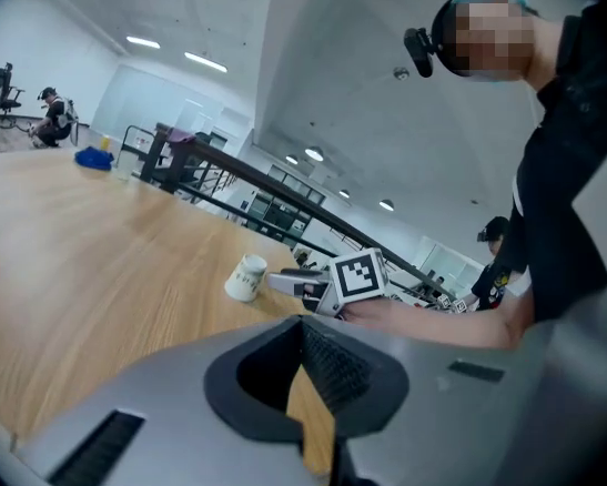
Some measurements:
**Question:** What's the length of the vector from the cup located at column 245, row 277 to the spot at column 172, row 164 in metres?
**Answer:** 0.75

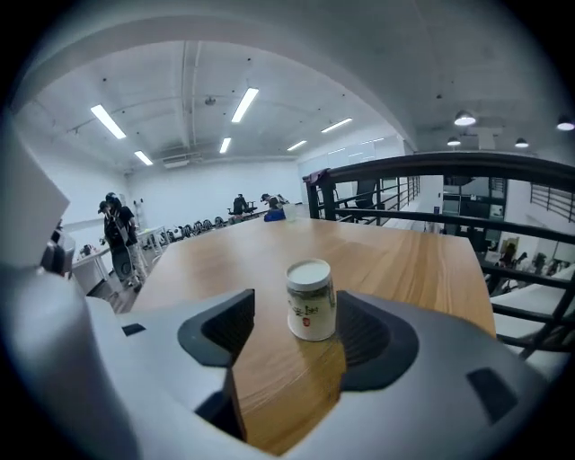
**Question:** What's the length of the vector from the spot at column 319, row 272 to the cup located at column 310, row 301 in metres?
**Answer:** 0.03

